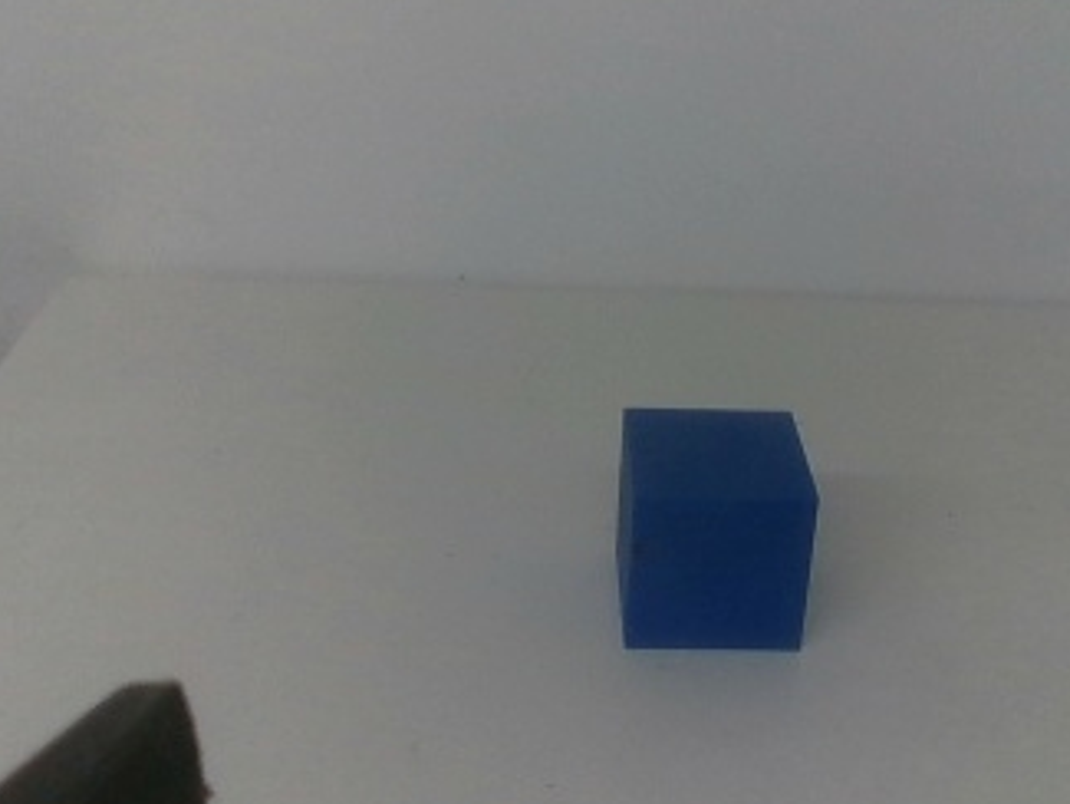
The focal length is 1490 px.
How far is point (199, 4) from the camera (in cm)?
57.4
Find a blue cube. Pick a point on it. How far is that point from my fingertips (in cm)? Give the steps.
Where the fingertips would meet: at (671, 780), depth ≈ 11.9 cm
Blue cube: at (722, 495), depth ≈ 38.8 cm
Forward = object depth − fingertip depth = 38.8 − 11.9 = 26.9 cm
Right of the fingertips ≈ 2.2 cm
Down from the fingertips ≈ -0.4 cm
Straight-line distance = √(forward² + right² + down²) = √(26.9² + 2.2² + (-0.4)²) = 27.0 cm
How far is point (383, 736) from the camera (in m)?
0.376
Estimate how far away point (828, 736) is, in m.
0.385
